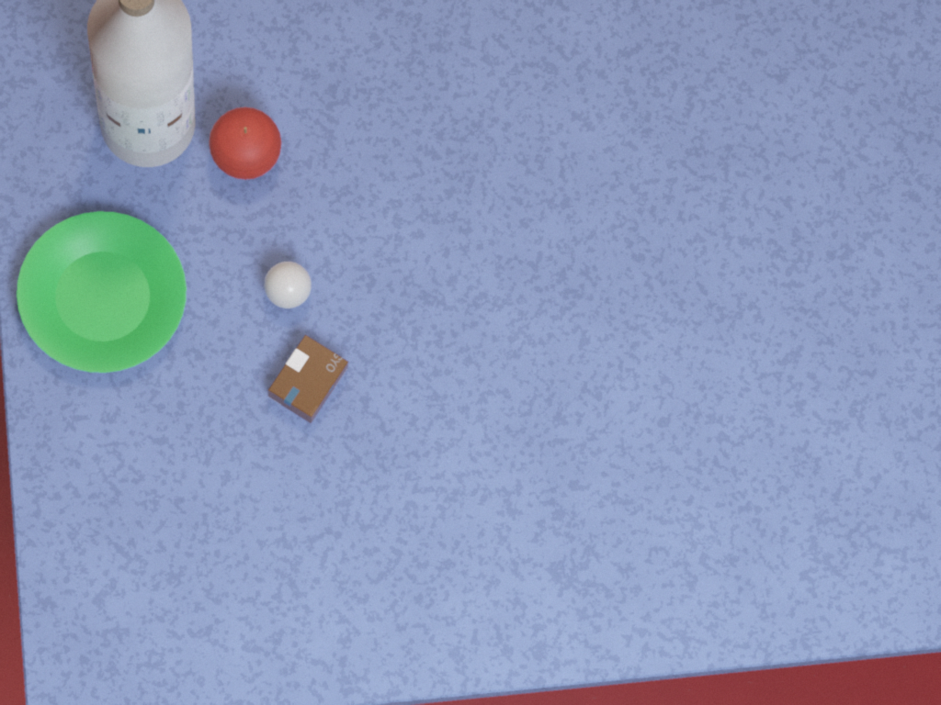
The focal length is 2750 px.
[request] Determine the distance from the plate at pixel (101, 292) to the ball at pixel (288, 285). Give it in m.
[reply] It comes to 0.17 m.
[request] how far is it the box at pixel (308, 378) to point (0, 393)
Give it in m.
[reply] Somewhere around 0.97 m.
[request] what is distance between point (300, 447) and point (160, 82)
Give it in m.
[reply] 0.36 m
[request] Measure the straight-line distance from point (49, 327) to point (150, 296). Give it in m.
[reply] Roughly 0.10 m.
